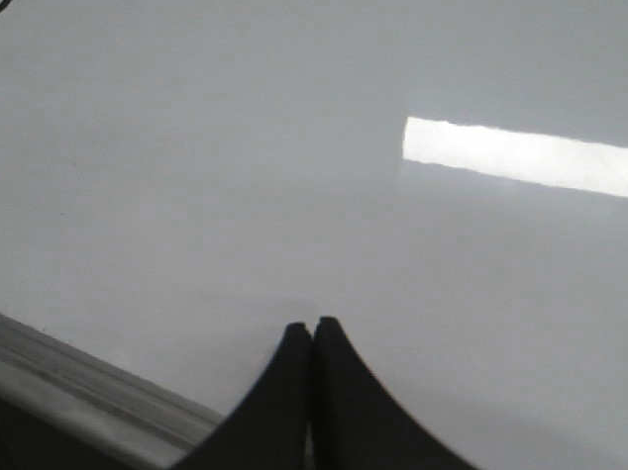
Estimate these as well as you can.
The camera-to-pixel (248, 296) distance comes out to 6.0 inches.
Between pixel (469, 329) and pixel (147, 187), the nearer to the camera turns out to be pixel (469, 329).
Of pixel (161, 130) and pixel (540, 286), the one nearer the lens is pixel (540, 286).
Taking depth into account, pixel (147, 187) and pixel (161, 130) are 0.8 inches apart.
